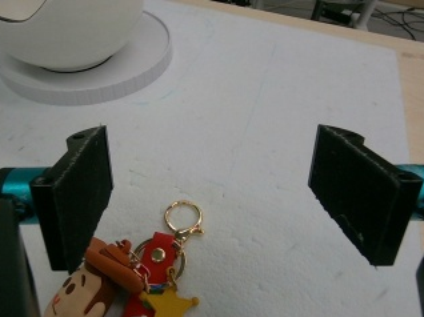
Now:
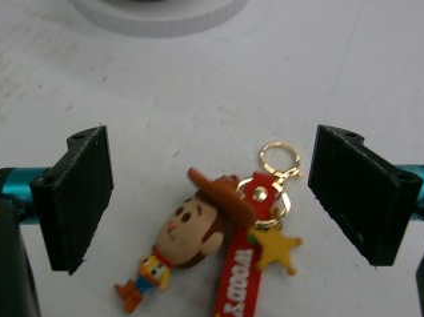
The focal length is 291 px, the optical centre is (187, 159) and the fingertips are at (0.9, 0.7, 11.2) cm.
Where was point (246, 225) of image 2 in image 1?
[137, 290]
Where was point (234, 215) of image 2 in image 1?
[121, 282]
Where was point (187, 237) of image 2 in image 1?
[68, 311]
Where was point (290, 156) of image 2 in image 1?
[194, 212]
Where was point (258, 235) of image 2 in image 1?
[150, 299]
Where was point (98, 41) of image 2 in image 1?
[20, 112]
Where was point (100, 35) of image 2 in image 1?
[23, 105]
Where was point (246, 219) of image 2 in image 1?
[134, 285]
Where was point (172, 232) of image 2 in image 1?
[56, 306]
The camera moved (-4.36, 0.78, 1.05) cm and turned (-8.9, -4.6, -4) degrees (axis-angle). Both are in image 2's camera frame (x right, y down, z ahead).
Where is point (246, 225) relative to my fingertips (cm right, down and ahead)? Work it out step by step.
Same point in image 1: (137, 290)
Lens distortion: small
Corrected for the turn = (137, 290) rotated by (8.9, 4.6, 4) degrees = (156, 235)
Disparity in x = 156 - 246 = -90 px
Pixels from centre = 156 - 187 = -31 px
Depth = (focal length × move right - pixels from centre × move ahead) / disparity = (291 × (-4.36) - (-31) × 1.05) / (-90) = (-1268.76 - (-32.55)) / (-90) = -1236.21 / (-90) = 13.7 cm
Right of the camera = (x - centre x) × depth / focal length = (246 - 187) × 13.7 / 291 = 2.8 cm
Down from the camera = (y - centre y) × depth / focal length = (225 - 159) × 13.7 / 291 = 3.1 cm
Offset = (right, down, depth) - fingertips = (2.8, 3.1, 13.7) - (0.9, 0.7, 11.2) = (1.9, 2.4, 2.5) cm
Between the fingers? no
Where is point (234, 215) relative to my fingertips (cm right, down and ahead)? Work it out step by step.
Same point in image 1: (121, 282)
Lens distortion: small
Corrected for the turn = (121, 282) rotated by (8.9, 4.6, 4) degrees = (141, 227)
Disparity in x = 141 - 234 = -93 px
Pixels from centre = 141 - 187 = -46 px
Depth = (focal length × move right - pixels from centre × move ahead) / disparity = (291 × (-4.36) - (-46) × 1.05) / (-93) = (-1268.76 - (-48.3)) / (-93) = -1220.46 / (-93) = 13.1 cm
Right of the camera = (x - centre x) × depth / focal length = (234 - 187) × 13.1 / 291 = 2.1 cm
Down from the camera = (y - centre y) × depth / focal length = (215 - 159) × 13.1 / 291 = 2.5 cm
Offset = (right, down, depth) - fingertips = (2.1, 2.5, 13.1) - (0.9, 0.7, 11.2) = (1.2, 1.8, 1.9) cm
Between the fingers? no
